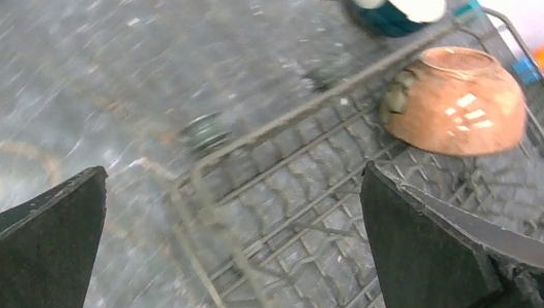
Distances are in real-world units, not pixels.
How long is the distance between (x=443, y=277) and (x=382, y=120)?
1.302 feet

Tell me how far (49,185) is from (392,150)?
0.330m

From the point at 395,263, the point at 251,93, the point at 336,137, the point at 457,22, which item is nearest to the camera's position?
the point at 395,263

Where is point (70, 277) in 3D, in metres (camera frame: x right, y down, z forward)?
(-0.053, 0.032, 0.114)

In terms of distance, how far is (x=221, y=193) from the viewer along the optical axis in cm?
35.5

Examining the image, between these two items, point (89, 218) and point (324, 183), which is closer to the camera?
point (89, 218)

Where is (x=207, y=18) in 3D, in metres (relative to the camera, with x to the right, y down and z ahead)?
(-0.060, -0.126, 0.403)

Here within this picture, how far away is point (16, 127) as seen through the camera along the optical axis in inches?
11.36

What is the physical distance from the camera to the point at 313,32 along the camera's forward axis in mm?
471

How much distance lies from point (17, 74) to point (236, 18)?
205mm

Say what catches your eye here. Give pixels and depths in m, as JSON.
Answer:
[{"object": "speckled bowl", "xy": [452, 104], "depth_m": 0.385}, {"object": "dish rack", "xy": [287, 135], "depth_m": 0.408}]

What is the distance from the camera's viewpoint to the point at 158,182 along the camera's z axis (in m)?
0.331

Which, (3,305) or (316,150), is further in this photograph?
(316,150)

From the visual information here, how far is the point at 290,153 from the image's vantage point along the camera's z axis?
0.403 metres

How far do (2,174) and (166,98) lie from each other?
0.133m

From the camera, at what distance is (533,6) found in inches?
26.16

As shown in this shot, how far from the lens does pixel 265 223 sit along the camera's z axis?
36.7 cm

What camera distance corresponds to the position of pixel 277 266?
0.361m
